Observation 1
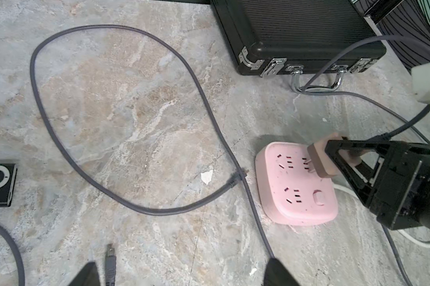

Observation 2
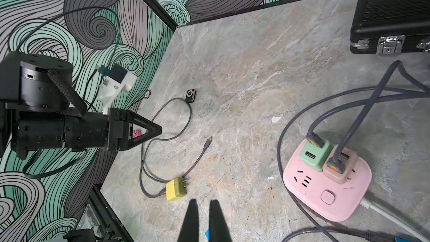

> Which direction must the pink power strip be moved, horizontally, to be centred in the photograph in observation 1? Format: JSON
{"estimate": "left"}
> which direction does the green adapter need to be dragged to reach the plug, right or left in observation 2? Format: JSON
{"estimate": "left"}
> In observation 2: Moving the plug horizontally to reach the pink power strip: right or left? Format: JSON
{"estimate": "right"}
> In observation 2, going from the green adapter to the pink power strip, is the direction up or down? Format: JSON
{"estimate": "down"}
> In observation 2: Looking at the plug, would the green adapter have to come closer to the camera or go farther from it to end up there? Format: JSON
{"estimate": "farther"}
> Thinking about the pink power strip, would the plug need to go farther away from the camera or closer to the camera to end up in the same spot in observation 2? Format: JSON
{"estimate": "closer"}
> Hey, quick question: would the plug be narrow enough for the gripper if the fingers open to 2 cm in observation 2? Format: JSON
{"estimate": false}
